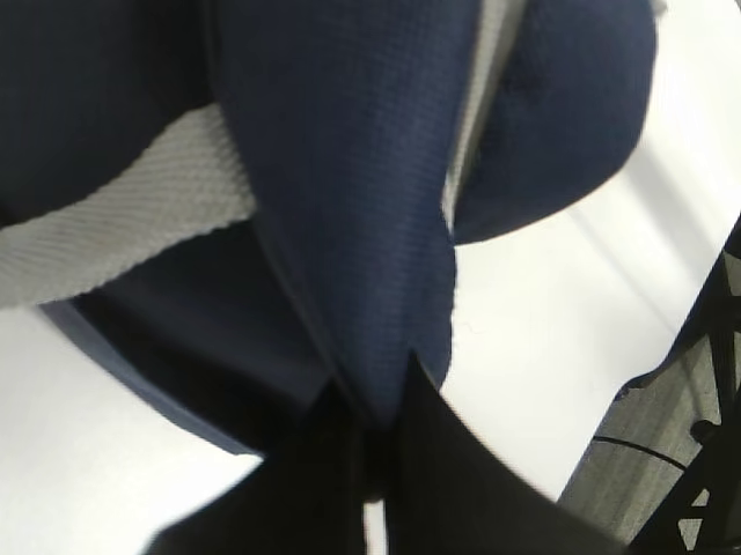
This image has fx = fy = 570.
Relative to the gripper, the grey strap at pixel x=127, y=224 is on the left.
